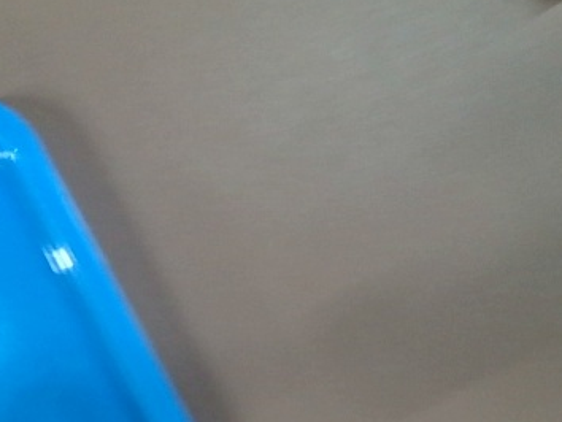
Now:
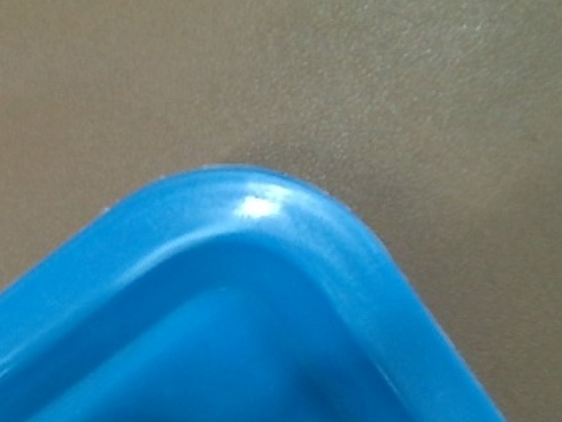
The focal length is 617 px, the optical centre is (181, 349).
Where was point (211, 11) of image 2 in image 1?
[1, 17]
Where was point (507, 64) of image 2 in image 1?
[145, 68]
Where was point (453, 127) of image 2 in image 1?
[115, 96]
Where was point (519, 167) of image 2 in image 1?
[147, 122]
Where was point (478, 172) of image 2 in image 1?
[126, 121]
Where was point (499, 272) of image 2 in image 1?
[132, 174]
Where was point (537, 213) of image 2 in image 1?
[154, 147]
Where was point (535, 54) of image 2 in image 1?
[159, 65]
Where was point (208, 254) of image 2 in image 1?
out of view
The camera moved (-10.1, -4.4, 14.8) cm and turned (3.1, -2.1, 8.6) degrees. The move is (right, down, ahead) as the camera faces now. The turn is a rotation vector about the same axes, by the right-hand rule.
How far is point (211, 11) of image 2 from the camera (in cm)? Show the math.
In image 1: (1, 17)
Lens distortion: small
With the camera's turn undone = (1, 17) rotated by (-3.1, 2.1, -8.6) degrees = (-14, 90)
Shift in x = -14 - 211 = -225 px
Pixels from centre = -14 - 181 = -195 px
Depth = (focal length * move right - pixels from centre * move ahead) / shift = (617 * (-10.1) - (-195) * 14.8) / (-225) = (-6231.7 - (-2886)) / (-225) = -3345.7 / (-225) = 14.9 cm
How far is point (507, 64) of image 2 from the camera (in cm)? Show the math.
In image 1: (145, 68)
Lens distortion: small
With the camera's turn undone = (145, 68) rotated by (-3.1, 2.1, -8.6) degrees = (130, 115)
Shift in x = 130 - 507 = -377 px
Pixels from centre = 130 - 181 = -51 px
Depth = (focal length * move right - pixels from centre * move ahead) / shift = (617 * (-10.1) - (-51) * 14.8) / (-377) = (-6231.7 - (-754.8)) / (-377) = -5476.9 / (-377) = 14.5 cm
